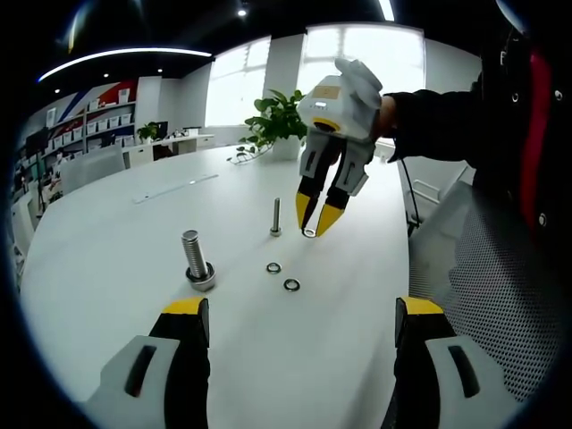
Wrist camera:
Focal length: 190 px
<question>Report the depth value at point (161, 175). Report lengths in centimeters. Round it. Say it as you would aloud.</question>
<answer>fifty-seven centimetres</answer>
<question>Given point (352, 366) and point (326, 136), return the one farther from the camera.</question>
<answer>point (326, 136)</answer>
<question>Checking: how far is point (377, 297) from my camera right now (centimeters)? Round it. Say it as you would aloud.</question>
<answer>twenty centimetres</answer>
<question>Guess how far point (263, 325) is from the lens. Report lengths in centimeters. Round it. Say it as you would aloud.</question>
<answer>sixteen centimetres</answer>
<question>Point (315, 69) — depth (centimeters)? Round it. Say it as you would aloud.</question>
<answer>two hundred twelve centimetres</answer>
